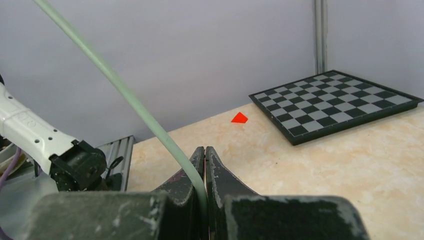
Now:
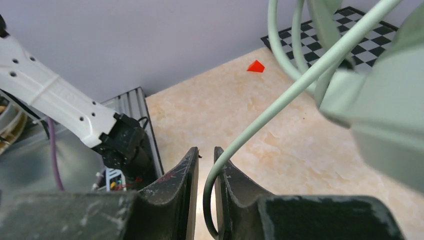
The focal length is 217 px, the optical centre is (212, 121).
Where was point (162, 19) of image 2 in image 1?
[156, 76]
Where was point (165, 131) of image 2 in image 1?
[139, 173]
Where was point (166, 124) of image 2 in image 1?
[143, 167]
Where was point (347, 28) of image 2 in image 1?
[329, 85]
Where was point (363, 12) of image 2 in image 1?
[345, 73]
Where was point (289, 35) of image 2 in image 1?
[274, 92]
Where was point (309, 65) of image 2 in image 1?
[288, 115]
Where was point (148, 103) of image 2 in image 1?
[134, 148]
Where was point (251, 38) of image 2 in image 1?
[240, 96]
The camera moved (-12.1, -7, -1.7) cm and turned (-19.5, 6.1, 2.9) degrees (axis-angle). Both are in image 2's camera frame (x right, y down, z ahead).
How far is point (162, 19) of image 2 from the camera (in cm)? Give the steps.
In image 1: (156, 76)
Lens distortion: small
Without the rotation = (156, 76) rotated by (19.5, -6.1, -2.9) degrees = (115, -10)
Disparity in x = 115 - 162 = -47 px
Pixels from centre = 115 - 212 = -97 px
Depth = (focal length × move right - pixels from centre × move ahead) / disparity = (217 × (-12.1) - (-97) × (-1.7)) / (-47) = (-2625.7 - 164.9) / (-47) = -2790.6 / (-47) = 59.4 cm
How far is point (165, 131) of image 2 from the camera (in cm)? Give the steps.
In image 1: (139, 173)
Lens distortion: small
Without the rotation = (139, 173) rotated by (19.5, -6.1, -2.9) degrees = (115, 103)
Disparity in x = 115 - 165 = -50 px
Pixels from centre = 115 - 212 = -97 px
Depth = (focal length × move right - pixels from centre × move ahead) / disparity = (217 × (-12.1) - (-97) × (-1.7)) / (-50) = (-2625.7 - 164.9) / (-50) = -2790.6 / (-50) = 55.8 cm
